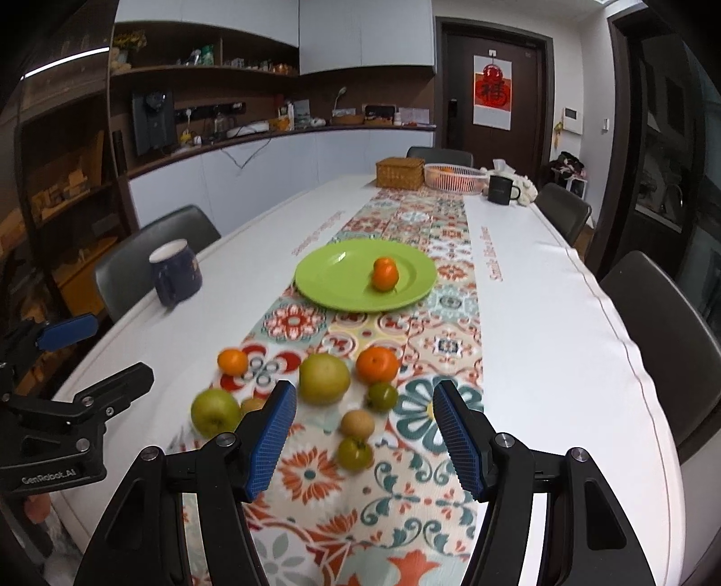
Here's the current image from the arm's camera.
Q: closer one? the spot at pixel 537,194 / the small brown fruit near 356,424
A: Going with the small brown fruit near 356,424.
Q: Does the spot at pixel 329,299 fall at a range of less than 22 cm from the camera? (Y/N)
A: N
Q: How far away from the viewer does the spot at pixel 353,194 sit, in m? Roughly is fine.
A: I'd say 0.89 m.
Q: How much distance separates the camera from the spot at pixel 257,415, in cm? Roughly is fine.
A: The spot at pixel 257,415 sits about 9 cm away.
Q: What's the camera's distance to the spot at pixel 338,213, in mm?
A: Depth: 715 mm.
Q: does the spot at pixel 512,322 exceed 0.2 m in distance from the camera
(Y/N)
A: Y
